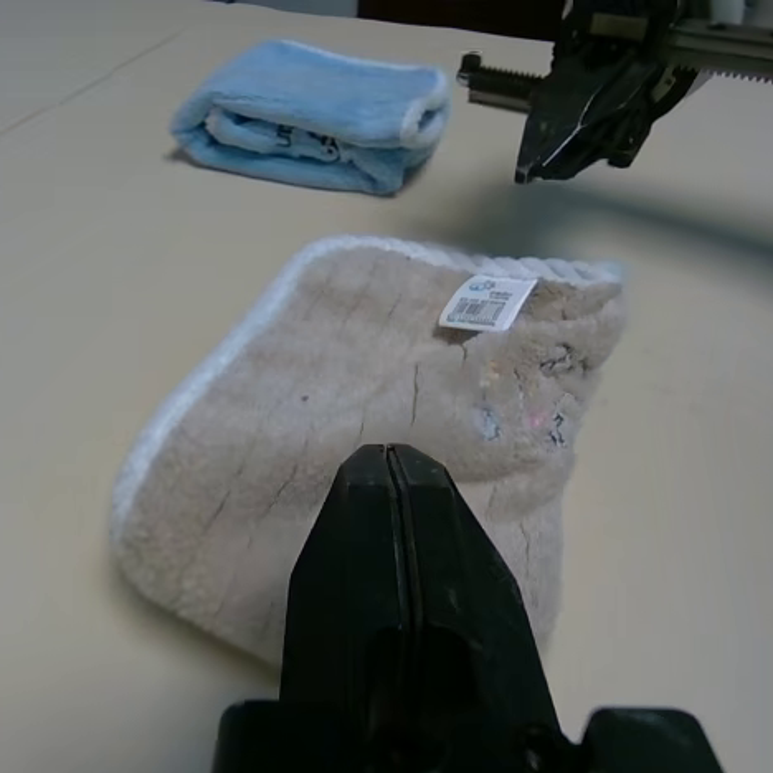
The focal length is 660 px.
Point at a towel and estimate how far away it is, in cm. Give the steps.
Position in the image: (299, 114)
Edges: (194, 94), (438, 140)
Span in pixels = √((438 - 194)² + (140 - 94)²) = 248 px
Actual span ≈ 15.3 cm
Distance = focal length · actual span / span in pixels = 660 · 15.3 / 248 = 40.7 cm
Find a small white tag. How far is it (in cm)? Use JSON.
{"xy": [486, 304], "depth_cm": 23.7}
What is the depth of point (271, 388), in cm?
20.1
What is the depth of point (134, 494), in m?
0.190
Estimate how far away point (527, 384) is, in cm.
21.5
